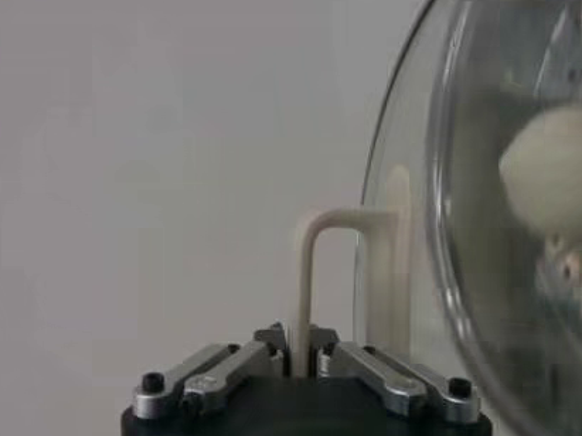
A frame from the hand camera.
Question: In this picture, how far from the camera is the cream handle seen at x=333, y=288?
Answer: 0.56 m.

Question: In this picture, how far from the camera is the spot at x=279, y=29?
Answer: 0.53 m.

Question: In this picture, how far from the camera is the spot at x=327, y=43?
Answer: 0.54 m.

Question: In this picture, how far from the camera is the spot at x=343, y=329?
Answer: 0.56 m.

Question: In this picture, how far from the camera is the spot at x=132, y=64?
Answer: 0.52 m.

